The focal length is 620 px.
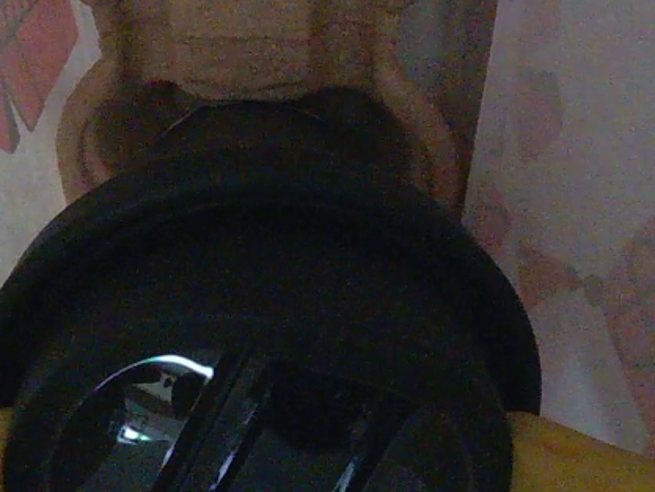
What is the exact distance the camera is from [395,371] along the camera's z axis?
2.72 inches

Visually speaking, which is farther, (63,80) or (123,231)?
(63,80)

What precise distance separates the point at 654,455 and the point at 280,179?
0.204 ft

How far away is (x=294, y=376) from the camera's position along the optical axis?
0.071 m

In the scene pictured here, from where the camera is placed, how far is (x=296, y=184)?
7.6 cm

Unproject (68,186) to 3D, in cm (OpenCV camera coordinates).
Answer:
(-6.7, -1.5, 15.3)

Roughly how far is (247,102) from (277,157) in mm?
70

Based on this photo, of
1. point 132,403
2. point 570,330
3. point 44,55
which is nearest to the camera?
point 132,403

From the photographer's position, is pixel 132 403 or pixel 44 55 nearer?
pixel 132 403

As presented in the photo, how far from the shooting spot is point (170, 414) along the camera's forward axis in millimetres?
72

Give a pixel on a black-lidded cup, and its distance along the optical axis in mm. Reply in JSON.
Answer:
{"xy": [255, 398], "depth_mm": 72}

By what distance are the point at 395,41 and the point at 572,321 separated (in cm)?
7.0

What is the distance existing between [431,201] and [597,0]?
45 mm

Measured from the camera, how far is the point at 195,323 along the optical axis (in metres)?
0.064

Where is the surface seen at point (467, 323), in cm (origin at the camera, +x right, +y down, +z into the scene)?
(1.9, 1.0, 8.6)

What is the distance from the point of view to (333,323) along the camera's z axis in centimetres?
6.6

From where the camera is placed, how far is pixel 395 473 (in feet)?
0.260

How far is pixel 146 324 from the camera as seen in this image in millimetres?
64
